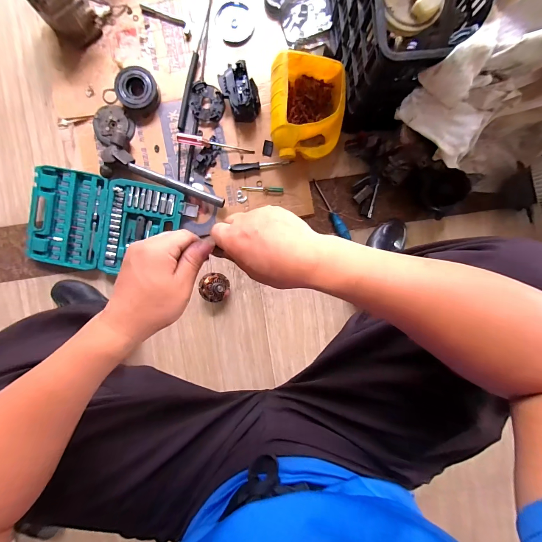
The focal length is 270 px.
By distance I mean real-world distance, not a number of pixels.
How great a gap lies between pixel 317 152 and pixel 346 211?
0.178m

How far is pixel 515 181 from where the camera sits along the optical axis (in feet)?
2.227

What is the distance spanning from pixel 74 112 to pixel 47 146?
0.406ft

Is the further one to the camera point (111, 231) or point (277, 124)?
point (111, 231)

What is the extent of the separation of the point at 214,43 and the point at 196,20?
0.259ft

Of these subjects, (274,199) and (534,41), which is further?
(274,199)

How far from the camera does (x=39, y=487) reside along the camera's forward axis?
251 mm

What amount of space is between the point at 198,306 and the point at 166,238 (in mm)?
515

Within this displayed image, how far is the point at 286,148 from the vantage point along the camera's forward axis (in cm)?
65.5

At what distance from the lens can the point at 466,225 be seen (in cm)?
78.3

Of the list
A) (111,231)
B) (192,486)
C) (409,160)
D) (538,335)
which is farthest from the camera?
(111,231)

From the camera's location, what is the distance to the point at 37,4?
627mm

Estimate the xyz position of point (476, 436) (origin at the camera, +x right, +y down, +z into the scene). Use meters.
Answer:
(0.237, 0.191, 0.310)

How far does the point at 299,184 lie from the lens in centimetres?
72.7

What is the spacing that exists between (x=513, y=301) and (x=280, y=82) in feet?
2.070

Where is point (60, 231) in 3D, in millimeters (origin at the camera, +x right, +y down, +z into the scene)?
(-567, -105, 722)

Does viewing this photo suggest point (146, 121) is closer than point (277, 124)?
No

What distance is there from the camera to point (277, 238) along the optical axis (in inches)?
9.85

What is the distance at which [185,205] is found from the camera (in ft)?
2.339

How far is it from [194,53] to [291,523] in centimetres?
96.4

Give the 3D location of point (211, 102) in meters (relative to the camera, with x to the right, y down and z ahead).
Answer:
(-0.158, -0.446, 0.711)

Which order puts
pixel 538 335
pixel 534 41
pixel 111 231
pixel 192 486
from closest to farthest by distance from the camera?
pixel 538 335, pixel 192 486, pixel 534 41, pixel 111 231

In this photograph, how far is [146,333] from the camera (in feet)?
0.823
